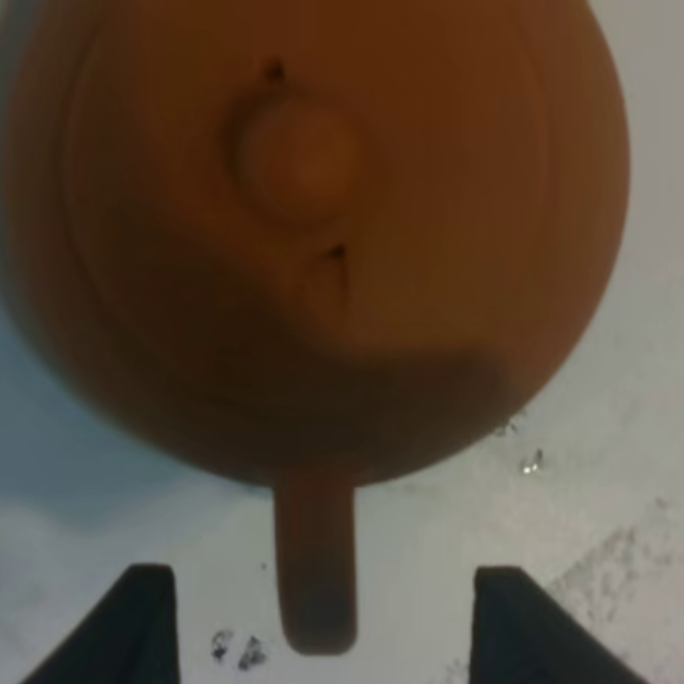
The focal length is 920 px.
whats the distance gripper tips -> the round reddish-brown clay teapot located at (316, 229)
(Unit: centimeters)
5.0 centimeters
